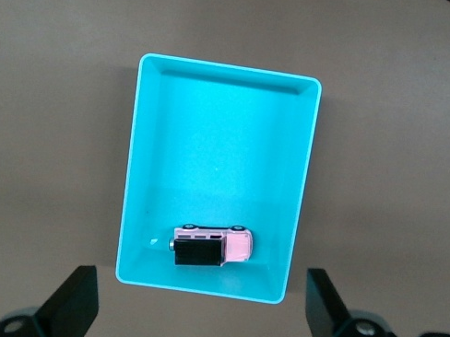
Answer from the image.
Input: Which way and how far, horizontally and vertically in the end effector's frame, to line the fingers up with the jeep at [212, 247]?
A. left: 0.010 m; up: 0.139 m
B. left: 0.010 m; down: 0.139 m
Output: B
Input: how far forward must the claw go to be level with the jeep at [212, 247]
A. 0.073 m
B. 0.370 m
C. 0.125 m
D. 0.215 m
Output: B
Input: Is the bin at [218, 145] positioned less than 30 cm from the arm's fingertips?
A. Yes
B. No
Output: B
